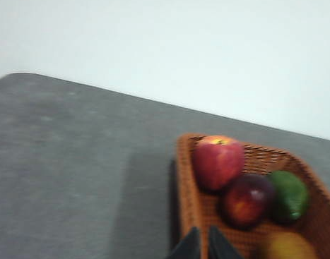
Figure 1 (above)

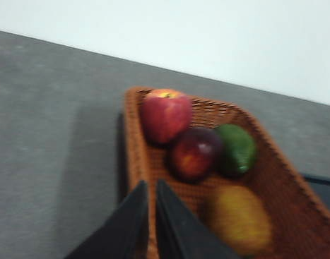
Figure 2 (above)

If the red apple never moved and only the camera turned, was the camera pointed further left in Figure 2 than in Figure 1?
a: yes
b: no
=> b
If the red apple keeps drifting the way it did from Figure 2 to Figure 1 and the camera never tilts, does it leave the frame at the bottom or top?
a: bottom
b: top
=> a
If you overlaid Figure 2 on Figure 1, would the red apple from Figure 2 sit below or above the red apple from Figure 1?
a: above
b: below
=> a
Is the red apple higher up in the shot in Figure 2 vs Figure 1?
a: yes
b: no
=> a
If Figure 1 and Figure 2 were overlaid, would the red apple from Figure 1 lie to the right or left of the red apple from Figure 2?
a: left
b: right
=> b
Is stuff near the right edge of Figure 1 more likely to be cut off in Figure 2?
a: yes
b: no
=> b
